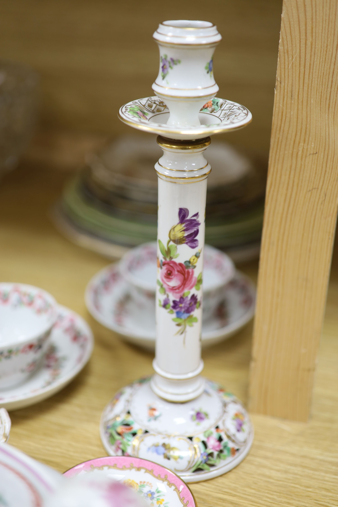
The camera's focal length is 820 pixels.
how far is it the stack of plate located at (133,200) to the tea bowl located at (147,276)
About 3.6 inches
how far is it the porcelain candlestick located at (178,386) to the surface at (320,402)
About 4.1 inches
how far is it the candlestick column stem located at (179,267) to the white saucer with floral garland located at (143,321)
About 5.8 inches
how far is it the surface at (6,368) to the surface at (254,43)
About 15.3 inches
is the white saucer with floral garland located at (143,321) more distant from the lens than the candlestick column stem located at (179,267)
Yep
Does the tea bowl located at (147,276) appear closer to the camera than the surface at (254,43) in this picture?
Yep
